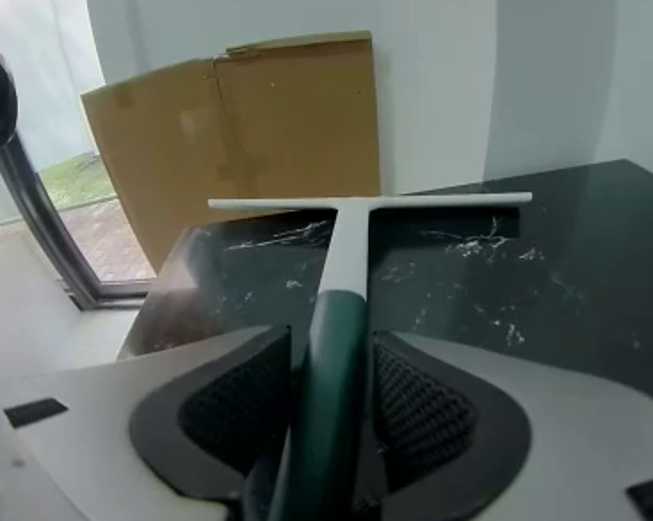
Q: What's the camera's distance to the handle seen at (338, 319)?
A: I'd say 118 millimetres.
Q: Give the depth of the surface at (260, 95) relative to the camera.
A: Roughly 435 millimetres from the viewpoint.
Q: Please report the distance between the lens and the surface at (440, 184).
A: 365 millimetres or so.
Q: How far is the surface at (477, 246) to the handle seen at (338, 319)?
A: I get 101 millimetres.
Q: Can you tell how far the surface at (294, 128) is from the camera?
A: The surface at (294, 128) sits about 482 millimetres away.
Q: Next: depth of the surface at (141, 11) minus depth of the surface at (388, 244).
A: The surface at (141, 11) is farther by 158 millimetres.
